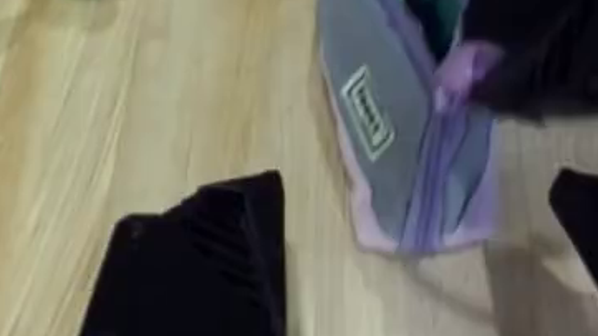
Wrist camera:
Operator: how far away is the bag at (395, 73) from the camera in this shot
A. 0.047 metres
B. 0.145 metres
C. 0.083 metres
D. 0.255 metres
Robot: D. 0.255 metres
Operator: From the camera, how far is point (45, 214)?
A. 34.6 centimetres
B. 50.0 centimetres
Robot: A. 34.6 centimetres
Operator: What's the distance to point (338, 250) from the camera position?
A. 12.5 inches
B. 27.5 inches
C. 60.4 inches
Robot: A. 12.5 inches
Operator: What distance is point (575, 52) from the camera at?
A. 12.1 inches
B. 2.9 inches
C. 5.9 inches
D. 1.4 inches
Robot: C. 5.9 inches
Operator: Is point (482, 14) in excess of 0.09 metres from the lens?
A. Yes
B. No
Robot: A. Yes
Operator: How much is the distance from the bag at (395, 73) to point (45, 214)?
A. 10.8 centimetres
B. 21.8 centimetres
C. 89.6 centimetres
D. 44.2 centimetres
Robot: B. 21.8 centimetres
